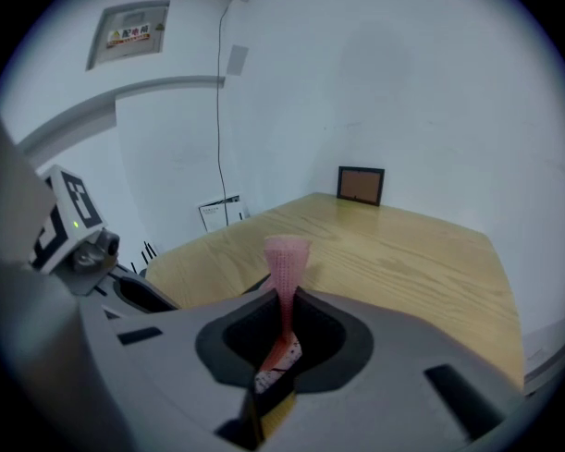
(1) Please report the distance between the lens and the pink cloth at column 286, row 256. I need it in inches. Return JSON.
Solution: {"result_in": 4.0}
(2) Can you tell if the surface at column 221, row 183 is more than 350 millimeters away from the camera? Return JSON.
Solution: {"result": true}
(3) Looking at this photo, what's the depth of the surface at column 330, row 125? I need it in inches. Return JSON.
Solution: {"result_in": 15.4}
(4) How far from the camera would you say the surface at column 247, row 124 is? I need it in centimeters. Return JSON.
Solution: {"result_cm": 72.1}
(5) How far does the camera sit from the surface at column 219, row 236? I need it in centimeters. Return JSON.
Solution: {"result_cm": 32.9}
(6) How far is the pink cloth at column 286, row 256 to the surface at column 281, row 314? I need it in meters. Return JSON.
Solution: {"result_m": 0.045}
